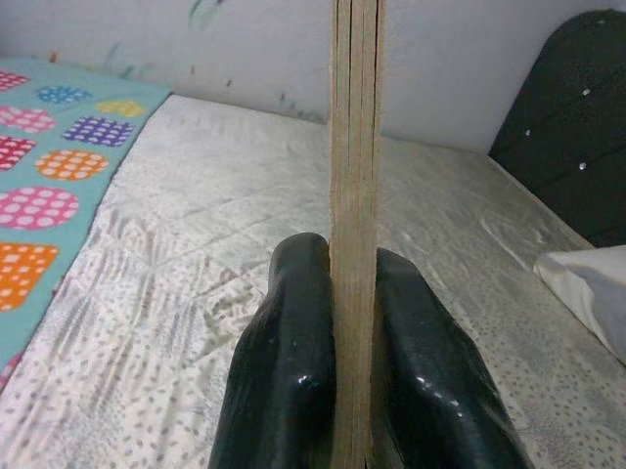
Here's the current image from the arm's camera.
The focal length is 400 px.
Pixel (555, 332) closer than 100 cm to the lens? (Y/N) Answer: Y
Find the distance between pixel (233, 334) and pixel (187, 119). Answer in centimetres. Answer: 78.5
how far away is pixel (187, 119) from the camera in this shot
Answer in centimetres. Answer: 114.2
